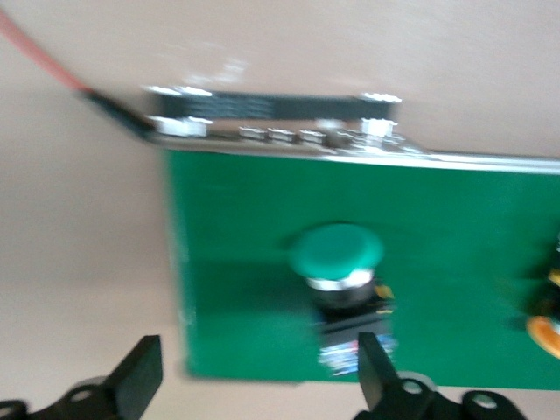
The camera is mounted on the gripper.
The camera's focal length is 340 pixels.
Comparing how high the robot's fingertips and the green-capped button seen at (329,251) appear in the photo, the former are lower.
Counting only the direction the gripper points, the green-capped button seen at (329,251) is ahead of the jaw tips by 1.9 centimetres.
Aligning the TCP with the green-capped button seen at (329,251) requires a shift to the right.
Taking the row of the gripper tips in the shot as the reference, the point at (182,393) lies below it.
